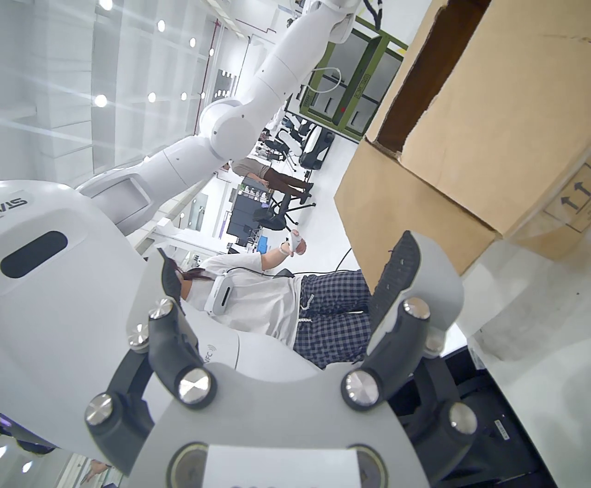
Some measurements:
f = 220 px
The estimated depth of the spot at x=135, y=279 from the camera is 297 mm.
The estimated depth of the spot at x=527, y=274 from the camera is 232 mm.
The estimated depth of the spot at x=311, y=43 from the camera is 390 mm.
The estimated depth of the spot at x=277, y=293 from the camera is 992 mm.
